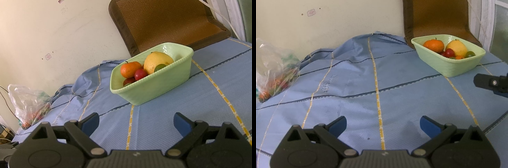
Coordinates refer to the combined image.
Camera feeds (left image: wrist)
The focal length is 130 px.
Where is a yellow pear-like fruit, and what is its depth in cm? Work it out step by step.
Pixel: (156, 62)
Opposite edges: (143, 67), (167, 54)
Size in pixels = sqrt((167 - 143)**2 + (67 - 54)**2) = 27 px
Actual size ~ 5.7 cm
Depth = focal length * actual size / size in pixels = 130 * 5.7 / 27 = 27.4 cm
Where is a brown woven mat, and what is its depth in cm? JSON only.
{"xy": [166, 12], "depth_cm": 41.5}
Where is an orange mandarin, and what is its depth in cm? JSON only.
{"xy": [130, 69], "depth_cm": 28.3}
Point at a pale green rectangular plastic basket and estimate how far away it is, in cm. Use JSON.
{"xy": [153, 83], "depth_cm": 21.7}
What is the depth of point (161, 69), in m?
0.20
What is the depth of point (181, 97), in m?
0.21
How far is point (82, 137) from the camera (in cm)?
6.7
